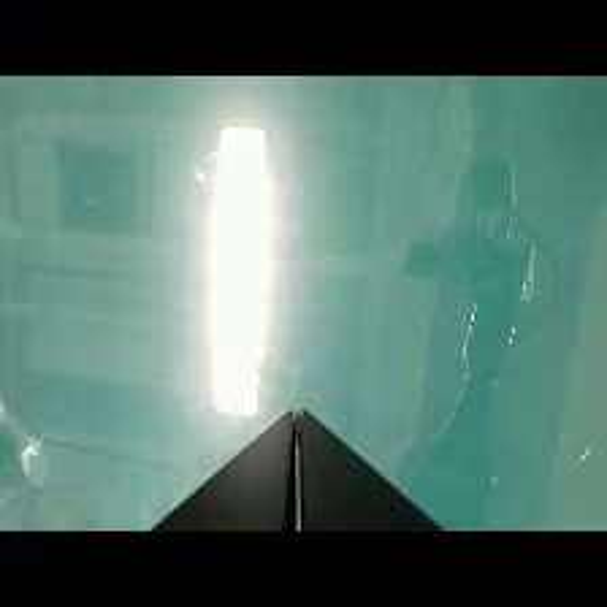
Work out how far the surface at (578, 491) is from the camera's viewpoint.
39.6 centimeters.
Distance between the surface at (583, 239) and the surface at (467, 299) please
7.5 centimeters.
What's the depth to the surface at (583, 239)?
37.4 centimeters.
